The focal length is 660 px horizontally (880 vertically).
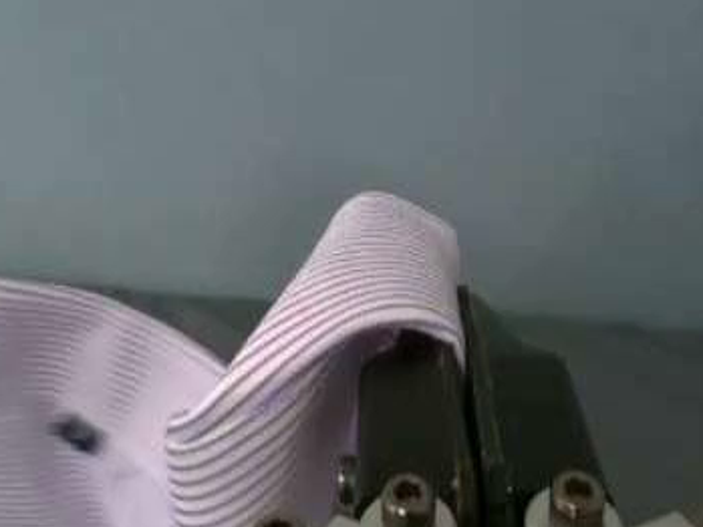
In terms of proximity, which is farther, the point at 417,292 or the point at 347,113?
the point at 347,113

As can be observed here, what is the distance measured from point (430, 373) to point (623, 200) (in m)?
0.407

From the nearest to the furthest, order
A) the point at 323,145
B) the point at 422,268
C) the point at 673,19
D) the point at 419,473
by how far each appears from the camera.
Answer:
the point at 419,473 < the point at 422,268 < the point at 673,19 < the point at 323,145

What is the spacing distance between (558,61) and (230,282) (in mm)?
381

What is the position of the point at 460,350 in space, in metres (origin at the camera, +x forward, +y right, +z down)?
(0.122, 0.021, 0.012)

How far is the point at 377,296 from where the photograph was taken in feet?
0.410

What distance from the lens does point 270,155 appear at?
1.855ft

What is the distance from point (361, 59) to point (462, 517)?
413 millimetres

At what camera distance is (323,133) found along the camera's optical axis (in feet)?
1.748

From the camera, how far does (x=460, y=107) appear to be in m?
0.477

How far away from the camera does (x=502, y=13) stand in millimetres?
426

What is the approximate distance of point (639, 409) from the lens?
0.483 m

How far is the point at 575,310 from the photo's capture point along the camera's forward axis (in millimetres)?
549

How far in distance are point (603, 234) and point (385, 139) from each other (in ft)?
0.580

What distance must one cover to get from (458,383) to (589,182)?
1.293 ft

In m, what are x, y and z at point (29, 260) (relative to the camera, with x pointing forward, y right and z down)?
(0.755, -0.361, -0.001)

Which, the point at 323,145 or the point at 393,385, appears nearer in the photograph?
the point at 393,385

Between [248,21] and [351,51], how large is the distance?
7.8 cm

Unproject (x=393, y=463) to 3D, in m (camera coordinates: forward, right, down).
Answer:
(0.097, 0.006, 0.023)

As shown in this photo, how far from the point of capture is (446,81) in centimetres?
46.8

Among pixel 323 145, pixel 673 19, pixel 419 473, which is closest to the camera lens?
pixel 419 473

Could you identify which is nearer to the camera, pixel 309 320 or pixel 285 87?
pixel 309 320

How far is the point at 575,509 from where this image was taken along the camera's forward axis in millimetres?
83
